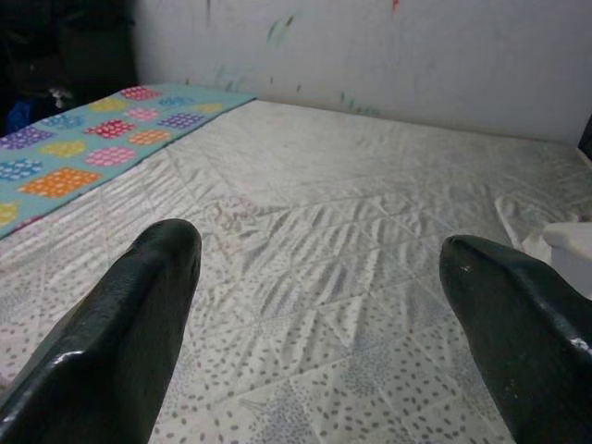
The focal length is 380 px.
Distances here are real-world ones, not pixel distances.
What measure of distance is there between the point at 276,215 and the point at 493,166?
72.1 cm

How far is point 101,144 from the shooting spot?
1.11m

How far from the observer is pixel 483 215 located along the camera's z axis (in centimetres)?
89.2

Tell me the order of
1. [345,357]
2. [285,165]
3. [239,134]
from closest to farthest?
[345,357] < [285,165] < [239,134]

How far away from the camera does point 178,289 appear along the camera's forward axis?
0.283 feet

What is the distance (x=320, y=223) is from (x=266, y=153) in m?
0.40

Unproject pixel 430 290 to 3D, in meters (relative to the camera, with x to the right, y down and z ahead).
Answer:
(0.227, 0.120, 0.658)

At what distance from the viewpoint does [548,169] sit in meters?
1.14

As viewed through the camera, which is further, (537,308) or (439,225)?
(439,225)

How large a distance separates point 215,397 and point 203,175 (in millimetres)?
634

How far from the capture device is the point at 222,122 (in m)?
1.34

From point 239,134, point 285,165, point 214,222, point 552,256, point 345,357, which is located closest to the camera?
point 345,357

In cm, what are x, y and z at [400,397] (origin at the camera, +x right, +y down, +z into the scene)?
(12.7, 22.2, 48.0)

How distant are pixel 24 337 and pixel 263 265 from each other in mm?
365

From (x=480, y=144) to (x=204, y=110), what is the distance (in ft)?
3.25

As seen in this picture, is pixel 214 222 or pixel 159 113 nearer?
pixel 214 222

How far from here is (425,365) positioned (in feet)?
1.72

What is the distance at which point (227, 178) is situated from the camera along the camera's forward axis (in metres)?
0.97

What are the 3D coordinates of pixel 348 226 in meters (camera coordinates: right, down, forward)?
(0.104, 0.009, 0.814)

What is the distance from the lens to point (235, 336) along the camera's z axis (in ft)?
1.79

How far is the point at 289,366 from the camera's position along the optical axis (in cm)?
50.8

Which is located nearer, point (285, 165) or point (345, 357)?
point (345, 357)

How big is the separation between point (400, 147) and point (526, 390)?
1.23m
